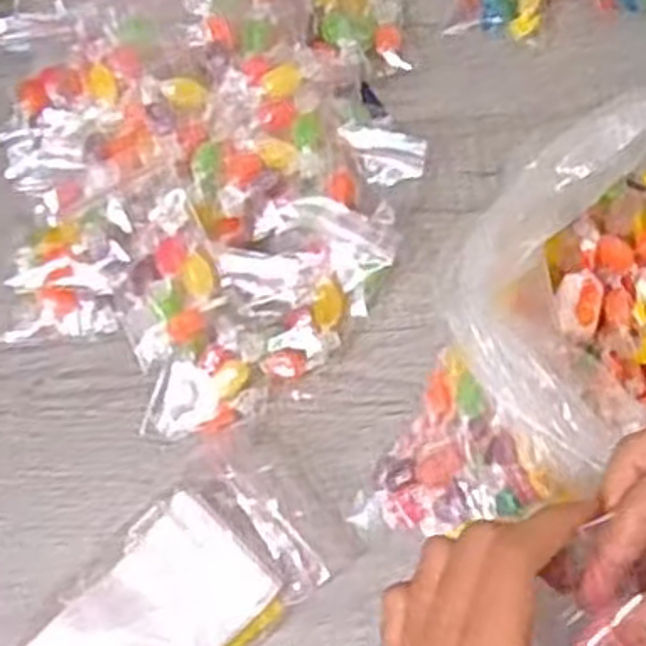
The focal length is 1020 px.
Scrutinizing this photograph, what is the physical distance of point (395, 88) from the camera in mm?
542

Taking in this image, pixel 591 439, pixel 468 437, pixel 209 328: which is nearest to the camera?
pixel 591 439

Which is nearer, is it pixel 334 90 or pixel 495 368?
pixel 495 368

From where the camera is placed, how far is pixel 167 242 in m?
0.49

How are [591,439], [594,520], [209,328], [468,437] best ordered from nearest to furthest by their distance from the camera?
[594,520]
[591,439]
[468,437]
[209,328]

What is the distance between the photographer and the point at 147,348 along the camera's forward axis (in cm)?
49.2

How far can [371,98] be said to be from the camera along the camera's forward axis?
1.787ft

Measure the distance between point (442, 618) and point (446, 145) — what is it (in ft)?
0.97

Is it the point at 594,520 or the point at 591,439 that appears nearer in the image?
the point at 594,520

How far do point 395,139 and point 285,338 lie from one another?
11.6 cm

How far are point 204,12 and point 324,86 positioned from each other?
0.07m

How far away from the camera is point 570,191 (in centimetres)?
38.4

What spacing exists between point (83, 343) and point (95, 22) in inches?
6.57

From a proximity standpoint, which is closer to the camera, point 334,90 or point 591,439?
point 591,439

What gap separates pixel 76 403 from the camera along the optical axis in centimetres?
51.8

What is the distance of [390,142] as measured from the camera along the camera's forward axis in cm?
51.5

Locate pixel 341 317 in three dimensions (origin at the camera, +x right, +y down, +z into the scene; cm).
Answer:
(1.0, -0.3, 50.5)

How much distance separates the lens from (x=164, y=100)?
509mm

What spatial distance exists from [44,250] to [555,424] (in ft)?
0.91

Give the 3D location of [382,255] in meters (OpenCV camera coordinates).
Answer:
(0.029, -0.033, 0.499)

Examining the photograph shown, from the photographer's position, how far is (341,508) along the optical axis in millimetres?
488

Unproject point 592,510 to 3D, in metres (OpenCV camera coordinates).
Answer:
(0.084, 0.059, 0.312)

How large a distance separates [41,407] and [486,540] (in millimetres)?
288
